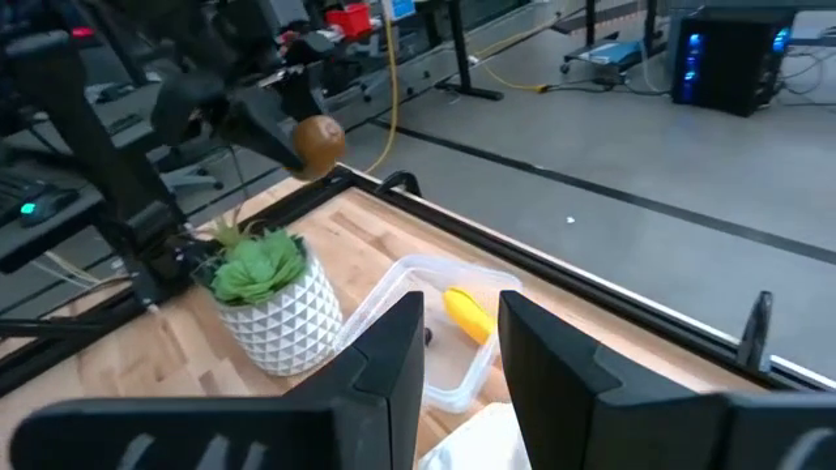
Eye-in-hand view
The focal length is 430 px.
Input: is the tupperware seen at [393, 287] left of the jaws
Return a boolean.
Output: true
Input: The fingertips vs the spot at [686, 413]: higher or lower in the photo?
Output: higher
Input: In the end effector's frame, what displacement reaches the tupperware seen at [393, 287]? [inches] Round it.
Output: 2 inches to the left; 8 inches down; 15 inches forward
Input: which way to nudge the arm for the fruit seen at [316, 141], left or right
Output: left
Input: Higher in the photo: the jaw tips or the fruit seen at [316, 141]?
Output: the fruit seen at [316, 141]
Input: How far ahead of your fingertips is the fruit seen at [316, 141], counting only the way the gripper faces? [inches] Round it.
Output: 12 inches
